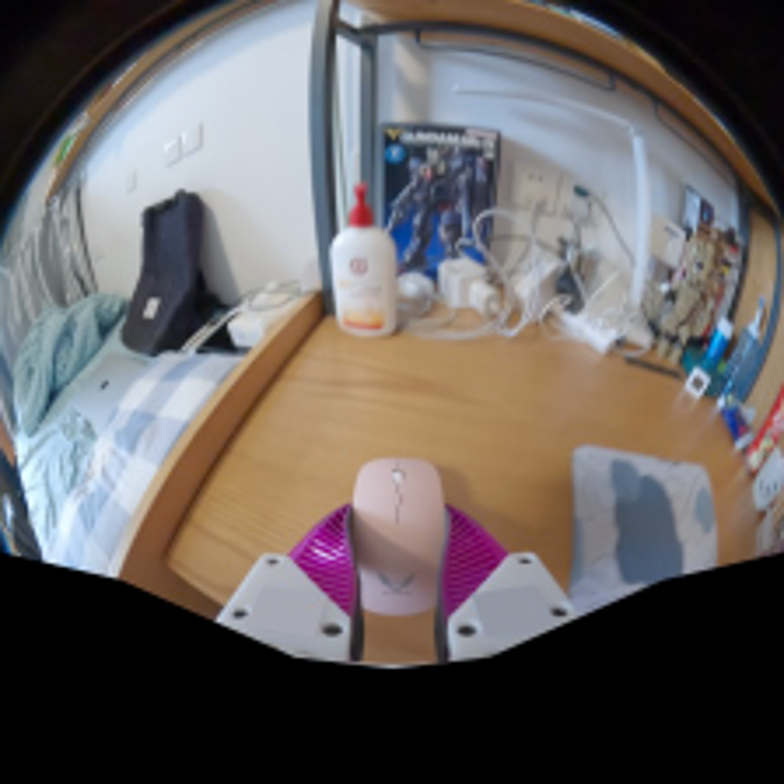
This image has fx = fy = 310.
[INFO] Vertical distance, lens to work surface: 25 cm
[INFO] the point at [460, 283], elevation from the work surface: 4 cm
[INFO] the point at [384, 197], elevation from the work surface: 16 cm
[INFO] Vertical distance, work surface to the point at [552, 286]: 7 cm
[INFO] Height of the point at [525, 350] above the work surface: 0 cm
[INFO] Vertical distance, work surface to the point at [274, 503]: 0 cm
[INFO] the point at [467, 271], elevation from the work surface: 6 cm
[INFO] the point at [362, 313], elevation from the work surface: 4 cm
